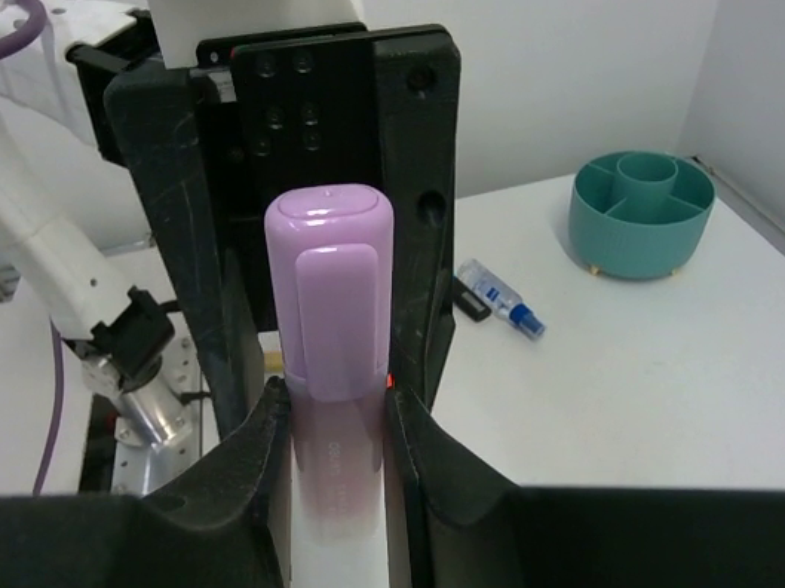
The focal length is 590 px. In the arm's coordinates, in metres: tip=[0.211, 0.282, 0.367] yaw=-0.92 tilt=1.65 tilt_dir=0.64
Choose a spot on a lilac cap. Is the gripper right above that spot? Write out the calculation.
Lilac cap: at (330, 233)
Where the gripper would land: (340, 396)
Gap right in the picture ≈ 0.006 m
Gap up in the picture ≈ -0.006 m, after correcting for the viewing angle (in raw pixels, the point is above the landing spot)
Picture right, in the arm's axes = (cos(yaw), sin(yaw)) = (cos(-0.92), sin(-0.92)) = (0.606, -0.796)
Picture up, in the arm's axes = (-sin(yaw), cos(yaw)) = (0.796, 0.606)
Move = gap right × picture right + gap up × picture up = 0.006 × (0.606, -0.796) + (-0.006) × (0.796, 0.606) = (-0.001, -0.008) m
Target = tip + move = (0.211, 0.282) + (-0.001, -0.008) = (0.210, 0.274) m
Distance to move = √((-0.001)² + (-0.008)²) = 0.008 m
Lined up (within 0.02 m)? 0.008 < 0.02, so yes
